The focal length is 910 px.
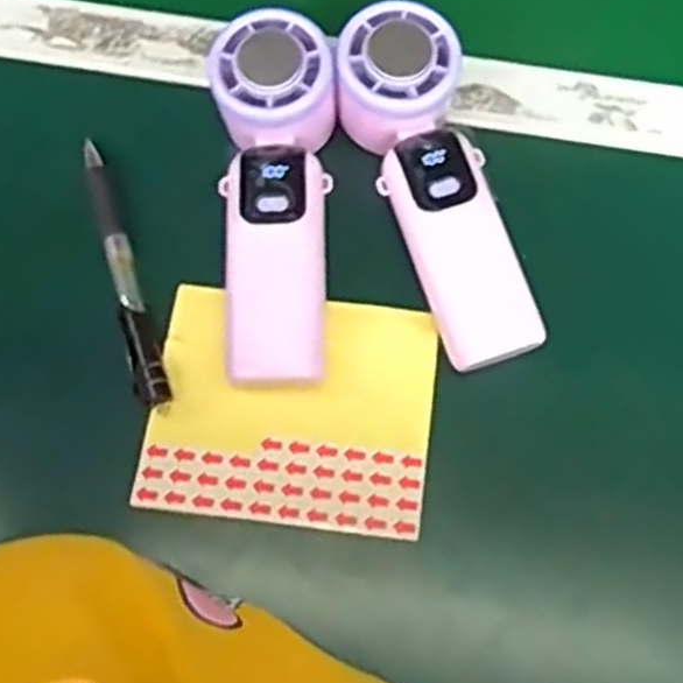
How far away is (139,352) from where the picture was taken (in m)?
0.41

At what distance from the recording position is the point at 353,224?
1.350 feet

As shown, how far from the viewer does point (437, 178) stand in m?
0.40

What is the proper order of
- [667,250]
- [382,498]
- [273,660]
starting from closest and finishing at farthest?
[273,660] → [382,498] → [667,250]

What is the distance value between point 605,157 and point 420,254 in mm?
126

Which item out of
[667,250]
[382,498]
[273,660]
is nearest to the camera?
[273,660]

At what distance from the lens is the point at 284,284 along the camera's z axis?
1.285 ft

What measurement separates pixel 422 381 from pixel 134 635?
0.554ft

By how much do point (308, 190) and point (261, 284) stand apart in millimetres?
47

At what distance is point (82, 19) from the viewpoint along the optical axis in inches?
18.53

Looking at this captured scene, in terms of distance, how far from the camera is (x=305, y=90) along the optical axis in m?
0.39

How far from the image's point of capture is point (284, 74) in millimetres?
391

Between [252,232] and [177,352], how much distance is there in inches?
2.49

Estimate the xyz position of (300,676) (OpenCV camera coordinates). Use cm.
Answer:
(-1.3, 10.4, 29.6)

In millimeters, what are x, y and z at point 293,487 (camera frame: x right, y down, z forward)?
(-20, 61, 389)

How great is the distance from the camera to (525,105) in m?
0.45

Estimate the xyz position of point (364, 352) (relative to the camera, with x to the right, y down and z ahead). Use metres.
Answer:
(0.010, 0.005, 0.406)

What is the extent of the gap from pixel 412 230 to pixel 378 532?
0.13 meters

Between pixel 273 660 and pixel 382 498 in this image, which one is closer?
pixel 273 660

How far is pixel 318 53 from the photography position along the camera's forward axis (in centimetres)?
39.7

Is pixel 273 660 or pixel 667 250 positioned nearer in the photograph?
pixel 273 660

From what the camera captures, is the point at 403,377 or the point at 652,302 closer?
the point at 403,377

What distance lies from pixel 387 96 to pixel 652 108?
14.4 centimetres
